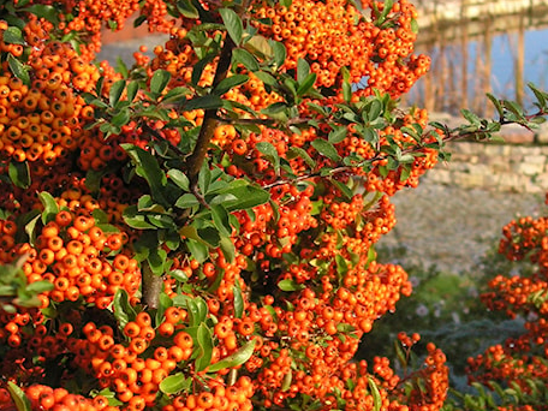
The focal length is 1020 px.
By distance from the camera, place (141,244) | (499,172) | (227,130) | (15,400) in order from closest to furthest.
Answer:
(15,400) → (141,244) → (227,130) → (499,172)

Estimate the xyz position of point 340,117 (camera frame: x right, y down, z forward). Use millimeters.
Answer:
(137, -181, 2111)

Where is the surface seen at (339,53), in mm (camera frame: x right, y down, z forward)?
(155, -357, 2429)

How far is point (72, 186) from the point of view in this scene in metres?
1.87

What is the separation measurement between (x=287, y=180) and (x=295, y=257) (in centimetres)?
35

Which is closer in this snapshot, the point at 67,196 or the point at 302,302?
the point at 67,196

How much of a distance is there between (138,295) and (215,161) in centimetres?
34

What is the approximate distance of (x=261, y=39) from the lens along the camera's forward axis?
1.91 metres

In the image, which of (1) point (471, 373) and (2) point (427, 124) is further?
(1) point (471, 373)

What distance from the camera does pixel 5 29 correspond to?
7.18 ft

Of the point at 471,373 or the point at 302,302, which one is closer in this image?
the point at 302,302

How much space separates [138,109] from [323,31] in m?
0.72

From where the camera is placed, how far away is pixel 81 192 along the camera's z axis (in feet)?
6.08

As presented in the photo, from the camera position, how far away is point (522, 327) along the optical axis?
201 inches

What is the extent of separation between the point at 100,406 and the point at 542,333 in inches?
91.1

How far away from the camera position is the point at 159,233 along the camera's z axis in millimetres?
1784

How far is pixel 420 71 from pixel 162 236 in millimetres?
1056

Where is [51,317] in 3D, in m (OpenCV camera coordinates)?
(-0.40, 0.20, 1.86)

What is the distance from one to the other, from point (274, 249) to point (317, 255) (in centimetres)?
13

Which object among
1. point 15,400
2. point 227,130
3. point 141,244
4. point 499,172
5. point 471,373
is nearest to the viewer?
point 15,400

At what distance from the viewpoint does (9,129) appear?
6.14 ft

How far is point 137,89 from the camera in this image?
1.89 m

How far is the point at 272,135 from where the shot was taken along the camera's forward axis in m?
2.20
